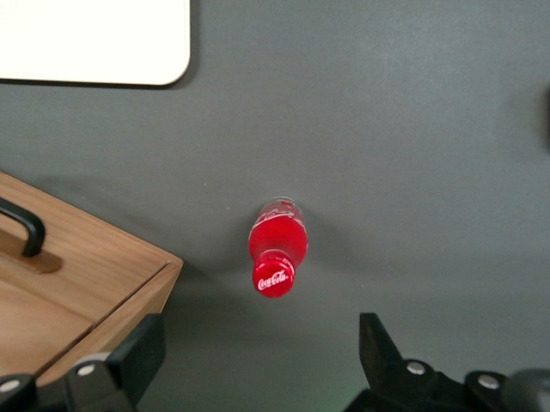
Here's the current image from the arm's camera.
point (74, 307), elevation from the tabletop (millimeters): 164
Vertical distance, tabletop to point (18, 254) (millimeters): 137
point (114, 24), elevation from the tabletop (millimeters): 0
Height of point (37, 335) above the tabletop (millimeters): 200
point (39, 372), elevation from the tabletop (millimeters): 221
